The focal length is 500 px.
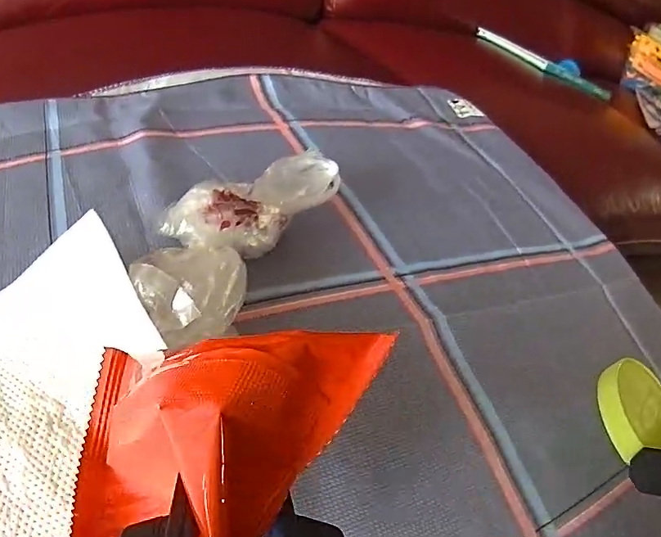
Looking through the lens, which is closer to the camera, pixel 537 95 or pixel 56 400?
pixel 56 400

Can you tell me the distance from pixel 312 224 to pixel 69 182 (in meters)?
0.148

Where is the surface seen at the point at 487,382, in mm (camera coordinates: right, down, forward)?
(81, 54, 242)

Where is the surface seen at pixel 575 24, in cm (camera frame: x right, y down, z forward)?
(72.0, -71.0, 118.8)

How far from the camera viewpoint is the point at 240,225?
0.227m

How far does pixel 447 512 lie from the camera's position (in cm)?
18.6

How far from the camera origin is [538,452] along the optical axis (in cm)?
22.0

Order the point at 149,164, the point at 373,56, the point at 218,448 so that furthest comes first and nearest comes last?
the point at 373,56, the point at 149,164, the point at 218,448

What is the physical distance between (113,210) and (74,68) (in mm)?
372

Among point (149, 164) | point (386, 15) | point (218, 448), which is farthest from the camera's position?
point (386, 15)

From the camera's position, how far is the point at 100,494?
0.114m

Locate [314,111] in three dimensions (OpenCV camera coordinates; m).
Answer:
(-0.009, -0.128, 0.397)

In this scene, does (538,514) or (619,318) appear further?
(619,318)

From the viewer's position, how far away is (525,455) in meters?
0.217

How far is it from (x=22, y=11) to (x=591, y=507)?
908 millimetres

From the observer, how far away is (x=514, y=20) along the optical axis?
107.9 centimetres

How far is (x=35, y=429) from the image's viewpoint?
0.161 meters

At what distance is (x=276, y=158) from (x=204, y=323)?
0.562ft

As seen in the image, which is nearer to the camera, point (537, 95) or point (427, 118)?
point (427, 118)

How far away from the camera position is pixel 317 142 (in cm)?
36.2

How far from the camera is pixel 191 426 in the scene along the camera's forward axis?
9.7cm

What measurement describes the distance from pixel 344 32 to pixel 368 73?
0.220 m

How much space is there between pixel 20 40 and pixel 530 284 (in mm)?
710
